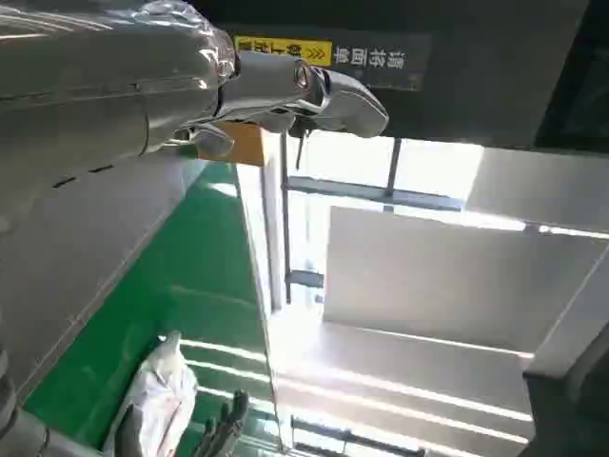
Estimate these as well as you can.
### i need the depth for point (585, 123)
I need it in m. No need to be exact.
0.37 m or so.

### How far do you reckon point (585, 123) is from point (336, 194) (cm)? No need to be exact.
Just about 218 cm.

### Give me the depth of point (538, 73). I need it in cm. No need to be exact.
Point (538, 73) sits about 35 cm away.

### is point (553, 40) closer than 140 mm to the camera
nope

